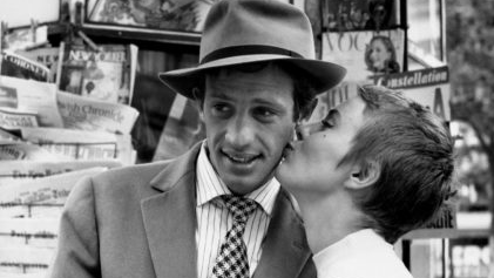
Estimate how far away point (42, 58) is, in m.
3.609
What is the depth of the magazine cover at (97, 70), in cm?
349.8
